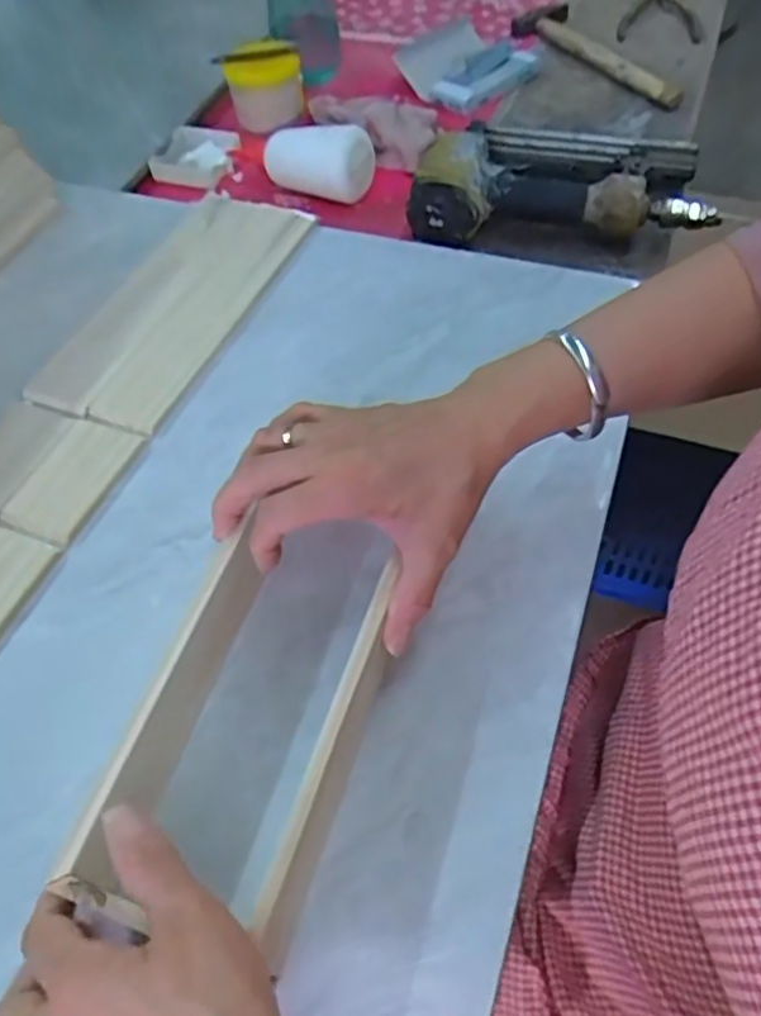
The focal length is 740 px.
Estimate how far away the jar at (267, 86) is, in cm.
79.2
